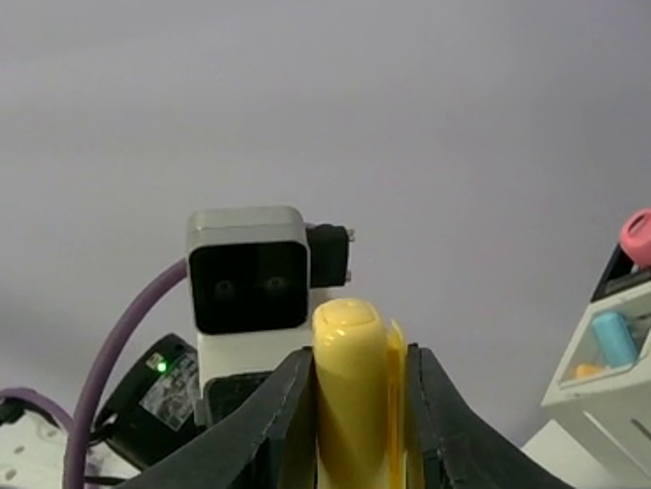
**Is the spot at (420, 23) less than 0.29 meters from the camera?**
No.

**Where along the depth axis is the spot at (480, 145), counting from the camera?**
0.71 meters.

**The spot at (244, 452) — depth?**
0.09 meters.

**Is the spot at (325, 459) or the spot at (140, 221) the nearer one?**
The spot at (325, 459).

